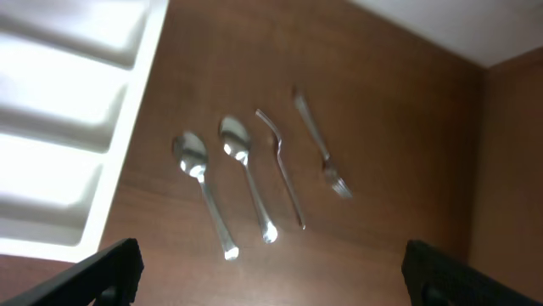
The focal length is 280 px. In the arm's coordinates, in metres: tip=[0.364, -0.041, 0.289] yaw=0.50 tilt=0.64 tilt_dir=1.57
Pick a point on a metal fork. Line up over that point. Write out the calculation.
Metal fork: at (334, 179)
Going straight down, the gripper lands at: (196, 202)
Error right in the image ≈ 0.216 m
Error up in the image ≈ 0.033 m
Image right, in the arm's axes = (cos(yaw), sin(yaw)) = (cos(0.50), sin(0.50)) = (0.878, 0.479)
Image up, in the arm's axes = (-sin(yaw), cos(yaw)) = (-0.479, 0.878)
Move = error right * image right + error up * image up = 0.216 * (0.878, 0.479) + 0.033 * (-0.479, 0.878) = (0.174, 0.132) m
New position = tip + move = (0.364, -0.041) + (0.174, 0.132) = (0.538, 0.091) m
Distance to move = sqrt(0.174^2 + 0.132^2) = 0.218 m
Lined up already (within 0.02 m)? 0.218 >= 0.02, so no
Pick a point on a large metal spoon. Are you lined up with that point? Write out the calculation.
Large metal spoon: at (189, 147)
Going straight down, the gripper lands at: (196, 202)
Error right in the image ≈ -0.012 m
Error up in the image ≈ 0.075 m
Image right, in the arm's axes = (cos(yaw), sin(yaw)) = (cos(0.50), sin(0.50)) = (0.878, 0.479)
Image up, in the arm's axes = (-sin(yaw), cos(yaw)) = (-0.479, 0.878)
Move = error right * image right + error up * image up = -0.012 * (0.878, 0.479) + 0.075 * (-0.479, 0.878) = (-0.046, 0.060) m
New position = tip + move = (0.364, -0.041) + (-0.046, 0.060) = (0.318, 0.019) m
Distance to move = sqrt((-0.046)^2 + 0.060^2) = 0.076 m
Lined up (within 0.02 m)? 0.076 >= 0.02, so no
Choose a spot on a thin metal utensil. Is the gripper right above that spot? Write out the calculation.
Thin metal utensil: at (259, 113)
Going straight down, the gripper lands at: (196, 202)
Error right in the image ≈ 0.087 m
Error up in the image ≈ 0.132 m
Image right, in the arm's axes = (cos(yaw), sin(yaw)) = (cos(0.50), sin(0.50)) = (0.878, 0.479)
Image up, in the arm's axes = (-sin(yaw), cos(yaw)) = (-0.479, 0.878)
Move = error right * image right + error up * image up = 0.087 * (0.878, 0.479) + 0.132 * (-0.479, 0.878) = (0.013, 0.158) m
New position = tip + move = (0.364, -0.041) + (0.013, 0.158) = (0.377, 0.117) m
Distance to move = sqrt(0.013^2 + 0.158^2) = 0.159 m
Lined up (within 0.02 m)? 0.159 >= 0.02, so no
